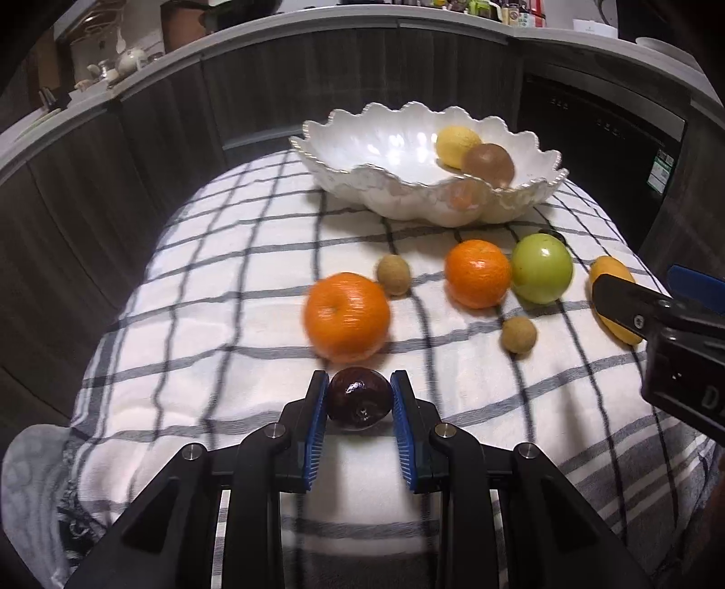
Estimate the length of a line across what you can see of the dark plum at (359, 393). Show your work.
Physical size ≈ 2.6 cm
Edge pixels: (359, 366), (359, 430)
Size in the image = 430 - 366 = 64 px
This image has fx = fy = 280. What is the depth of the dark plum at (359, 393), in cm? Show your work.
Depth = focal length * physical size / size in the image = 280 * 2.6 / 64 = 11.4 cm
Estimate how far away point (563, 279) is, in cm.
14.7
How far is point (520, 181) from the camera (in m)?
0.26
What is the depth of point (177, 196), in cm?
84.2
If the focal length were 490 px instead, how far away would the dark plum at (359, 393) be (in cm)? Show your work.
Depth = focal length * physical size / size in the image = 490 * 2.6 / 64 = 19.9 cm
